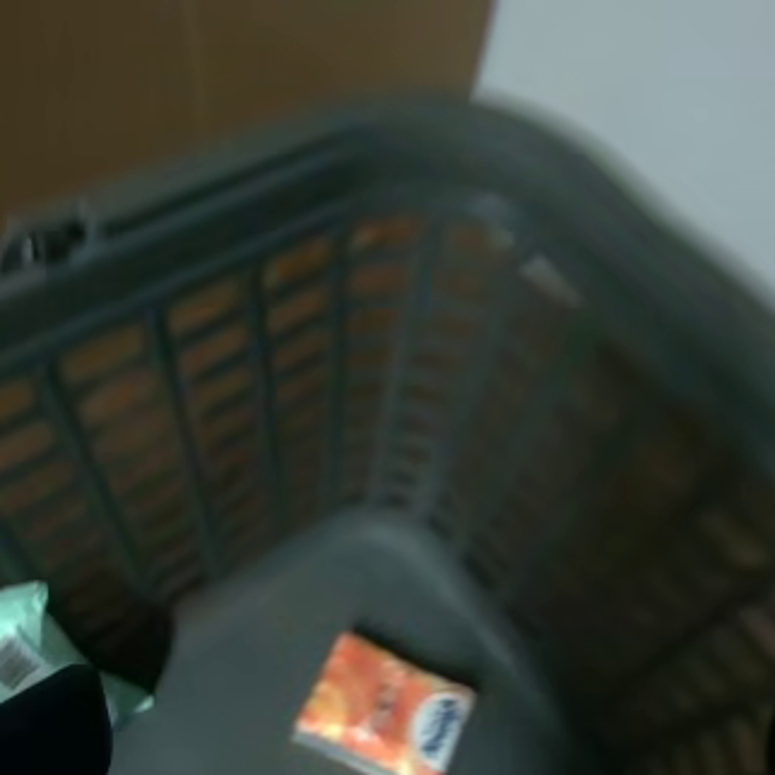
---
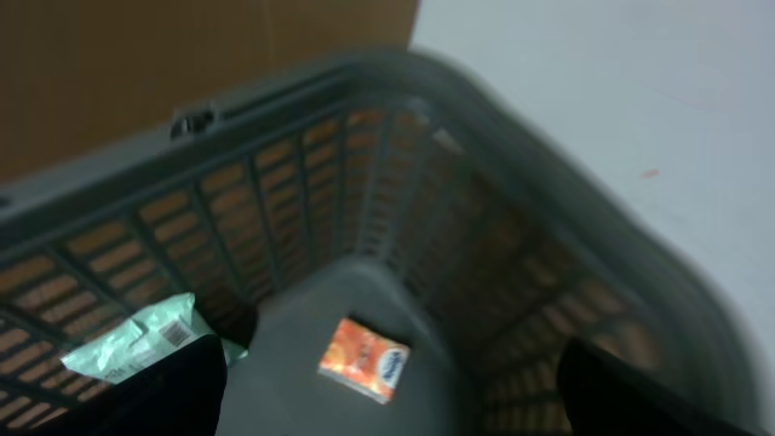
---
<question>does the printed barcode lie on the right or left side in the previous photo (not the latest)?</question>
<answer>Left.</answer>
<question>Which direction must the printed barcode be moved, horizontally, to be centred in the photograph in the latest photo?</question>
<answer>Right.</answer>
